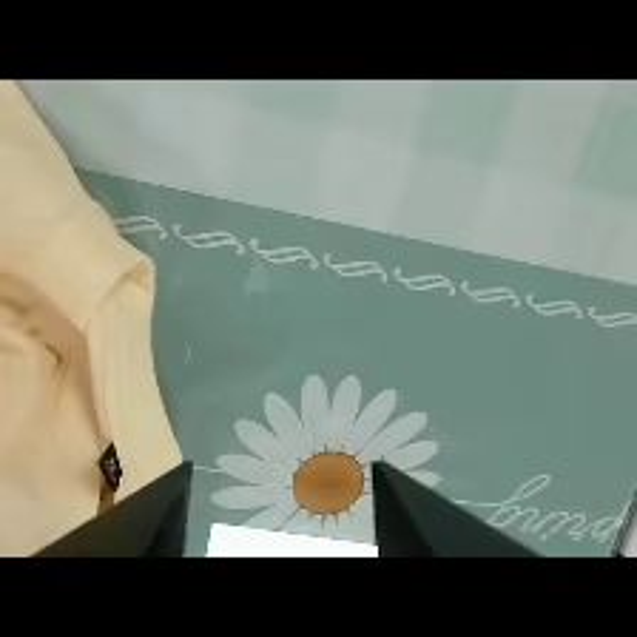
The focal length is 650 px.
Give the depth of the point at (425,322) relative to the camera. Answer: approx. 325 millimeters
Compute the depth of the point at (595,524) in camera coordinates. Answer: approx. 376 millimeters
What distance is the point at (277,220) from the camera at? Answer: approx. 300 millimeters
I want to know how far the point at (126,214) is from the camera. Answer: approx. 290 millimeters
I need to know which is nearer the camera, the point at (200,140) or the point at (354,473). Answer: the point at (200,140)
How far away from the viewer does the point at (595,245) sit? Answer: approx. 323 millimeters
